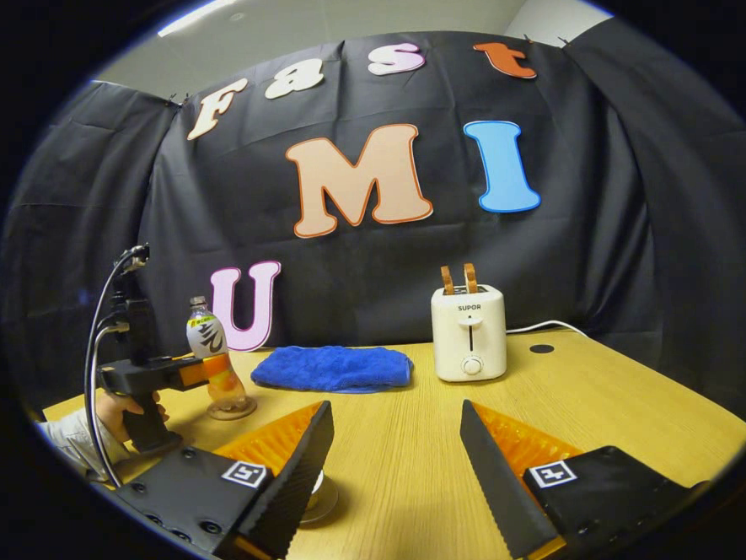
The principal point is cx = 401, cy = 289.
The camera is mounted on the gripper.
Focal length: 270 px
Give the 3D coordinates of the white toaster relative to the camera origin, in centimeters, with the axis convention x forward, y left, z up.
(42.2, -11.3, -10.2)
